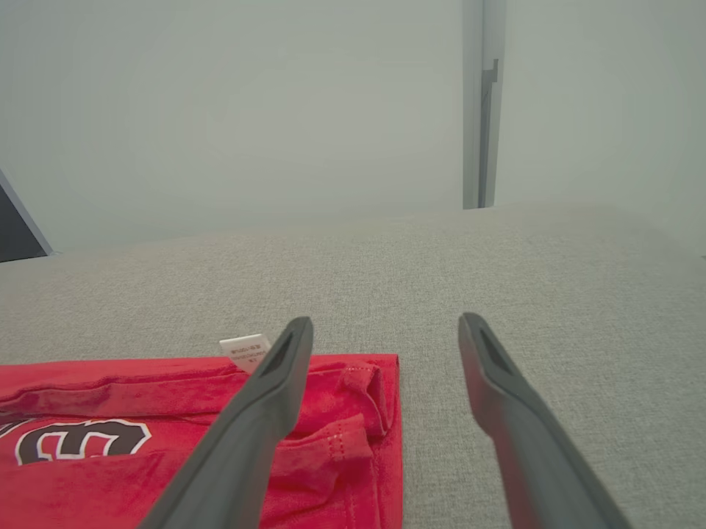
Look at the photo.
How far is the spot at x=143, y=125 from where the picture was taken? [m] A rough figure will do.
About 0.73 m.
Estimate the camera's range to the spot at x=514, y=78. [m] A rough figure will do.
About 0.63 m.
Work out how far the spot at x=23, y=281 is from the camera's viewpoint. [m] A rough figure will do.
About 0.44 m.
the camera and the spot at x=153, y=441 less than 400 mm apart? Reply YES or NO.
YES.
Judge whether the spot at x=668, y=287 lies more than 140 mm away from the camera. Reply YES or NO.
YES.
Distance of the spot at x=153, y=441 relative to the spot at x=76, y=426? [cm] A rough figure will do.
About 5 cm.
